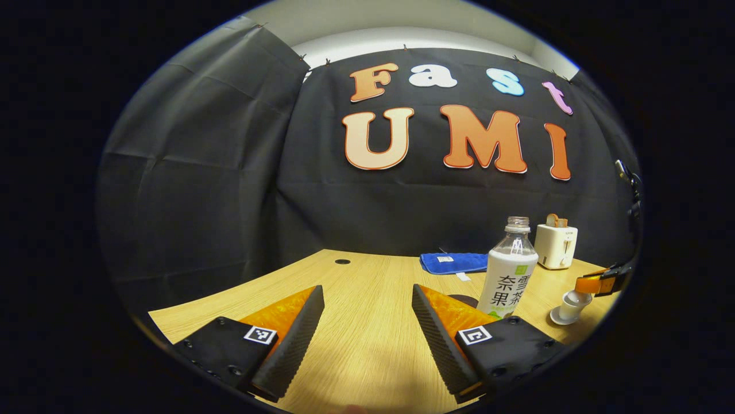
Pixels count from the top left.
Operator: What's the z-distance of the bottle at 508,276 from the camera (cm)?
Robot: 14.4 cm
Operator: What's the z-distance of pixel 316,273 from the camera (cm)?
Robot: 53.1 cm
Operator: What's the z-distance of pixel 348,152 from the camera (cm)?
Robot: 74.5 cm
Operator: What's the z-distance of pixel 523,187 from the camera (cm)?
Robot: 59.7 cm
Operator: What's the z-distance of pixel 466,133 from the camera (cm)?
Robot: 63.2 cm
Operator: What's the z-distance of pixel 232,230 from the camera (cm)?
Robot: 58.5 cm
